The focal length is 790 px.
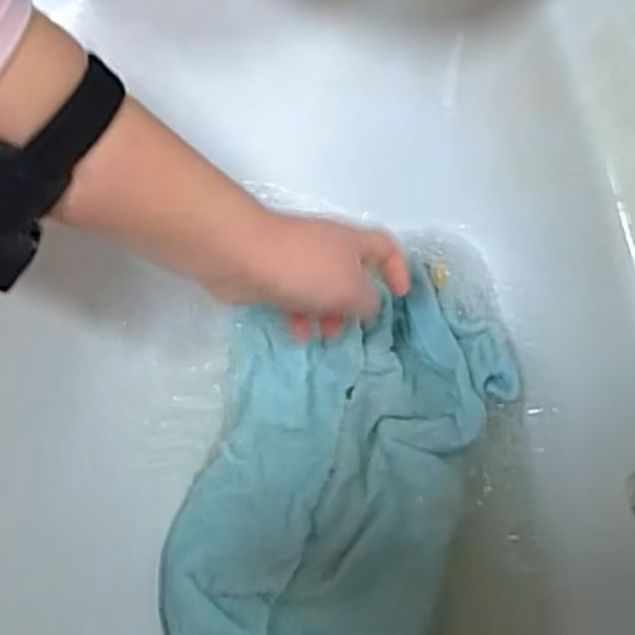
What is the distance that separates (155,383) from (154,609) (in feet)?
0.396

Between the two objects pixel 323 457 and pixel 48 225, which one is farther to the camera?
pixel 323 457

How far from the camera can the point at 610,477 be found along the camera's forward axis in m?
0.462

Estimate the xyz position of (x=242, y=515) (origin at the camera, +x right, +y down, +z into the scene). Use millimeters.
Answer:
(-43, 111, 505)

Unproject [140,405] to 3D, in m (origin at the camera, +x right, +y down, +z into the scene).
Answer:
(-0.104, 0.047, 0.491)

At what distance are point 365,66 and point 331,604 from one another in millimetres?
323

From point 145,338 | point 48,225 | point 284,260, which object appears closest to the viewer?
point 284,260

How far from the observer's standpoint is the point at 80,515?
18.34 inches

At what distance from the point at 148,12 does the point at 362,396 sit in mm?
275

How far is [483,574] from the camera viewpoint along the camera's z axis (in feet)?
1.640

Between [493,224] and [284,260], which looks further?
[493,224]

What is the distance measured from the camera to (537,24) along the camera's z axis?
1.435 ft

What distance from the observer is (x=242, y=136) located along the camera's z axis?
51.8 centimetres

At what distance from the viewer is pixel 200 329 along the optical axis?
20.24 inches

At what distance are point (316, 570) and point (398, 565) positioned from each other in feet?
0.162

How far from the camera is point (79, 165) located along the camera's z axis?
315 millimetres

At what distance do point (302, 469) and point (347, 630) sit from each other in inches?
3.63

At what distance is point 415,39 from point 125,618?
0.367m

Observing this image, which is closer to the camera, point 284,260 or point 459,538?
point 284,260

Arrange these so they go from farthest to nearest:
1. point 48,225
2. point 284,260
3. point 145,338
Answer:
1. point 145,338
2. point 48,225
3. point 284,260

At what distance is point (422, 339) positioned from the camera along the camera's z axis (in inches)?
20.71

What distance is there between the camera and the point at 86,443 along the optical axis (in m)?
0.471

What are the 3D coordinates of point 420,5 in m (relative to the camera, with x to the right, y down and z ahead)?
(0.063, -0.191, 0.451)
